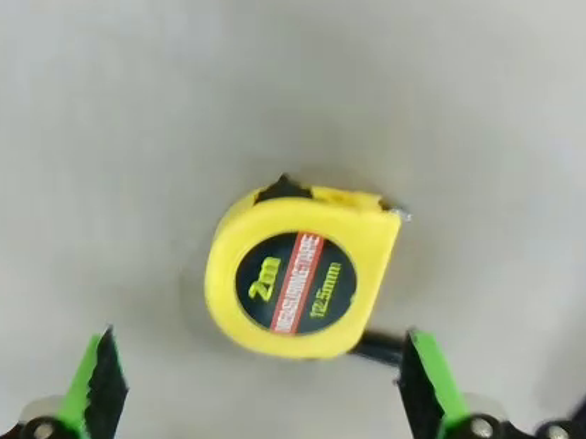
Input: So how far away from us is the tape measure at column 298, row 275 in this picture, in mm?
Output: 160
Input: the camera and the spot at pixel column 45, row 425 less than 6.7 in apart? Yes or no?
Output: Yes.
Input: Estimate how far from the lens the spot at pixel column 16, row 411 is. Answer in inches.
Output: 8.4
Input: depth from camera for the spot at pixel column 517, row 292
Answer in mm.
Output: 194
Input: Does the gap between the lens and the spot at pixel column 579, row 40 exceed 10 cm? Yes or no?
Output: Yes.
